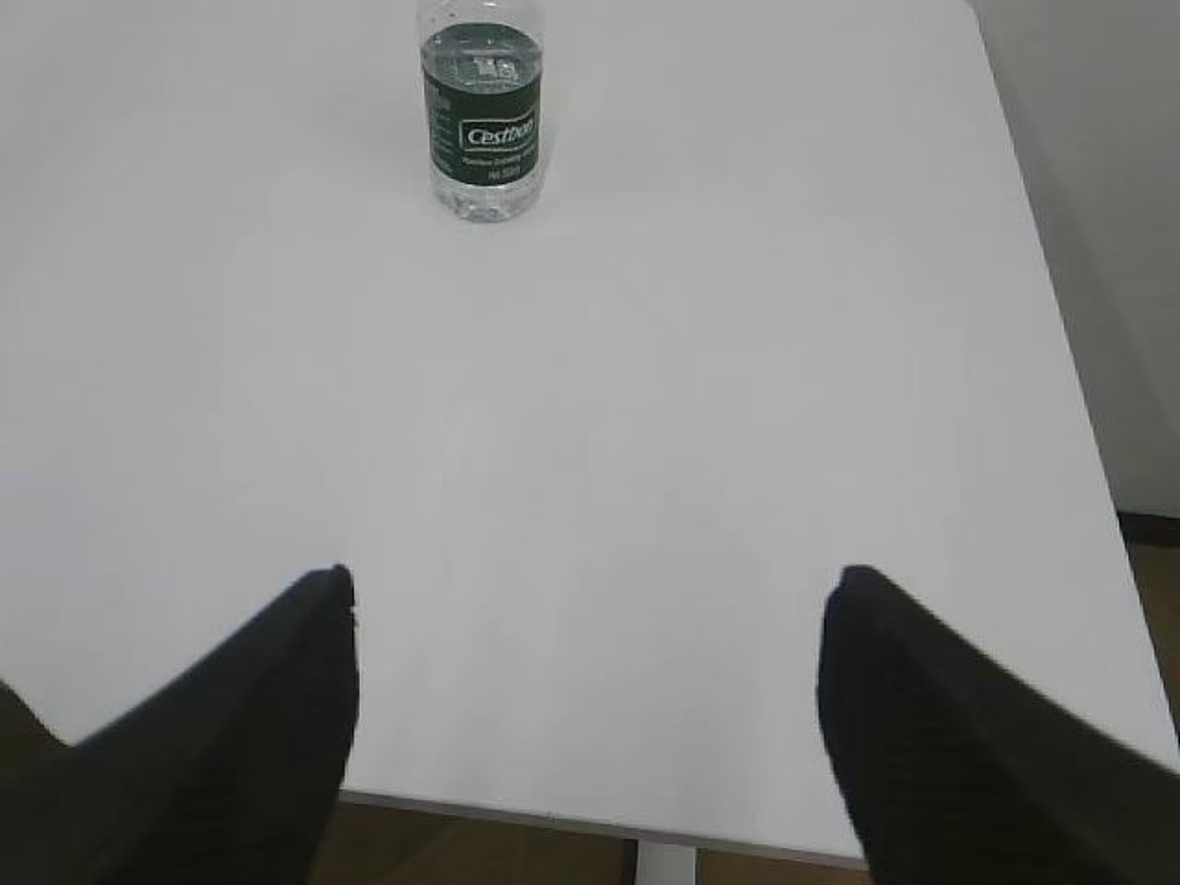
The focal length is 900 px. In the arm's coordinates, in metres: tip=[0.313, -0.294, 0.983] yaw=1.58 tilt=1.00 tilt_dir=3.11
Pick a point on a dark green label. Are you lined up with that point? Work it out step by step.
Dark green label: pixel (485, 137)
Going straight down, the gripper lands at: (532, 837)
Gap right in the image: about -0.029 m
Gap up in the image: about 0.307 m
Image right, in the arm's axes = (cos(yaw), sin(yaw)) = (cos(1.58), sin(1.58)) = (-0.009, 1.000)
Image up, in the arm's axes = (-sin(yaw), cos(yaw)) = (-1.000, -0.009)
Move = gap right * image right + gap up * image up = -0.029 * (-0.009, 1.000) + 0.307 * (-1.000, -0.009) = (-0.307, -0.032) m
Target = tip + move = (0.313, -0.294) + (-0.307, -0.032) = (0.006, -0.326) m
Length of the move = sqrt((-0.307)^2 + (-0.032)^2) = 0.309 m
Lined up (within 0.02 m)? 0.309 >= 0.02, so no
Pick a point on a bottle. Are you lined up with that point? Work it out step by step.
Bottle: pixel (482, 45)
Going straight down, the gripper lands at: (532, 837)
Gap right in the image: about -0.030 m
Gap up in the image: about 0.317 m
Image right, in the arm's axes = (cos(yaw), sin(yaw)) = (cos(1.58), sin(1.58)) = (-0.009, 1.000)
Image up, in the arm's axes = (-sin(yaw), cos(yaw)) = (-1.000, -0.009)
Move = gap right * image right + gap up * image up = -0.030 * (-0.009, 1.000) + 0.317 * (-1.000, -0.009) = (-0.317, -0.033) m
Target = tip + move = (0.313, -0.294) + (-0.317, -0.033) = (-0.004, -0.327) m
Length of the move = sqrt((-0.317)^2 + (-0.033)^2) = 0.319 m
Lined up (within 0.02 m)? 0.319 >= 0.02, so no
